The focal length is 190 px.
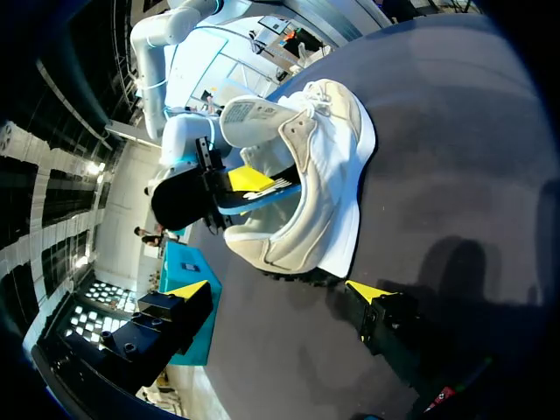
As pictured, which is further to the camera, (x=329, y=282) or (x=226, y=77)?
(x=226, y=77)

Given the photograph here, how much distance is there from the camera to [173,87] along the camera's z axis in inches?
55.06

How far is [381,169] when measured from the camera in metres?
0.178

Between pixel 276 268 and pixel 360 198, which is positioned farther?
pixel 360 198

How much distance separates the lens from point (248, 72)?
262.3cm

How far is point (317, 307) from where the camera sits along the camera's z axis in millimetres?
194

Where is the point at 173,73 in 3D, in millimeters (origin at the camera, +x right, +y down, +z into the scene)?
(-1124, -1509, 1314)

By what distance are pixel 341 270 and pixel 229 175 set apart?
0.475 feet

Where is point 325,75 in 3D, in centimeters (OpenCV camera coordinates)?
(10.7, -31.2, 32.1)

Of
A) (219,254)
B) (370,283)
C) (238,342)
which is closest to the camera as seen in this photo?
(370,283)

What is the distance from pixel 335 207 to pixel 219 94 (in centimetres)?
391.3

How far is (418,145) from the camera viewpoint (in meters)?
0.143

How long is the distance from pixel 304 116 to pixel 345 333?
21.8cm

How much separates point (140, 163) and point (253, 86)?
532.2 centimetres

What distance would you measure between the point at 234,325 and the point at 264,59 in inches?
154.40

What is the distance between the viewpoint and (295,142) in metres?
0.147

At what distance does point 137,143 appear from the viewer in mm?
5180

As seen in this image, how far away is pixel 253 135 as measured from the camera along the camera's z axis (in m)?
0.179

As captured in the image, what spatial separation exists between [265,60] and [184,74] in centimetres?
207.4

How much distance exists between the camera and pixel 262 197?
0.143 m

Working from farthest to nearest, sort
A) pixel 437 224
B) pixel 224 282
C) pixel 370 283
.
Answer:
1. pixel 224 282
2. pixel 370 283
3. pixel 437 224

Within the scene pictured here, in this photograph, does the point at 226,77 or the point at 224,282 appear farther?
the point at 226,77

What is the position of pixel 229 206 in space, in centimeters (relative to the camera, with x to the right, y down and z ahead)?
(-3.8, -0.6, 14.2)
